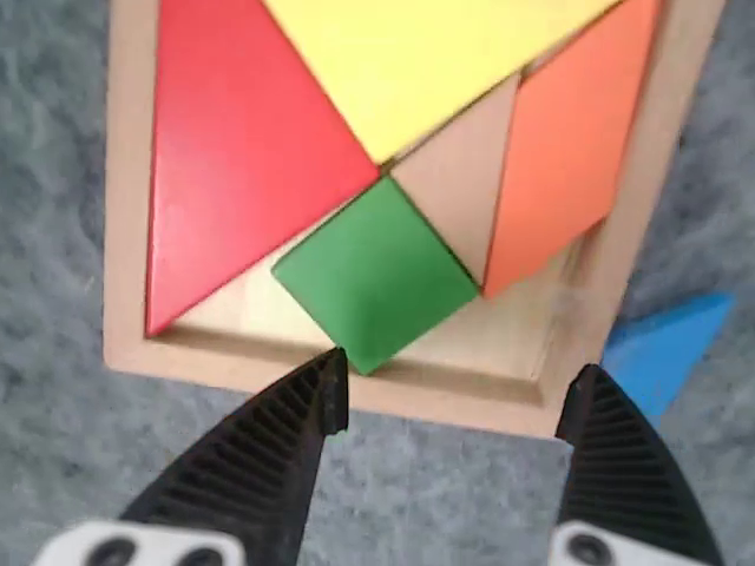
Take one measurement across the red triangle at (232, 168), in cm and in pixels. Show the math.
Real span ≈ 5.3 cm
Endpoints: (151, 165), (377, 174)
Span in pixels = √((377 − 151)² + (174 − 165)²) = 226 px
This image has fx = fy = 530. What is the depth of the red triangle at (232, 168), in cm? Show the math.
Depth = focal length × real span ÷ span in pixels = 530 × 5.3 ÷ 226 = 12.4 cm
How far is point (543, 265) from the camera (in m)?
0.14
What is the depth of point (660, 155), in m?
0.13
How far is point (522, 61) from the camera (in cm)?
11.7
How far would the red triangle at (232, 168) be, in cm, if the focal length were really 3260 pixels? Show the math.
Depth = focal length × real span ÷ span in pixels = 3260 × 5.3 ÷ 226 = 76.5 cm
